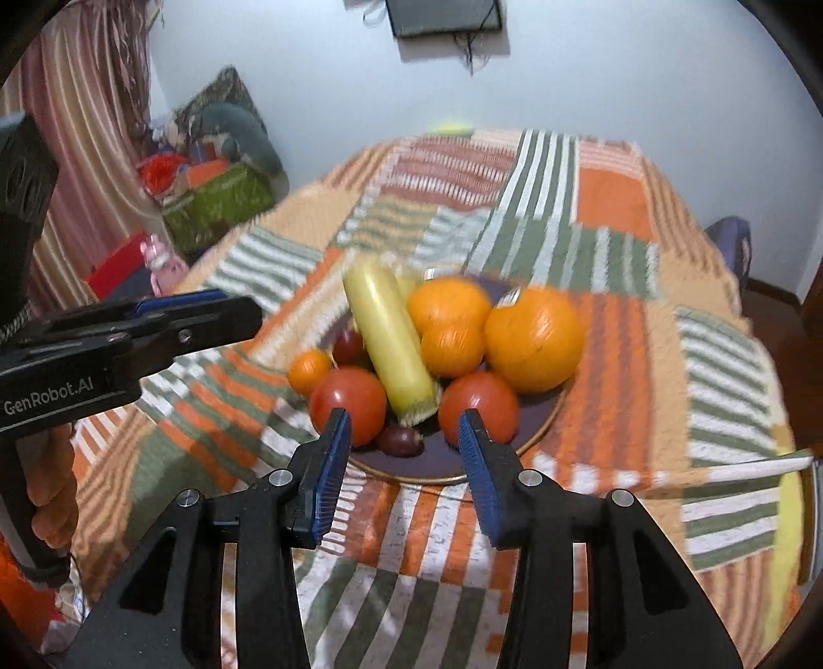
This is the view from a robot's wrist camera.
The long yellow-green fruit at pixel (375, 303) — how long is it? Measure in inches. Answer: 4.4
What's the actual width across the long yellow-green fruit at pixel (375, 303)? Measure in inches. Answer: 1.3
Pick the farther one: the striped patchwork cloth at pixel (444, 600) or the long yellow-green fruit at pixel (375, 303). Answer: long yellow-green fruit
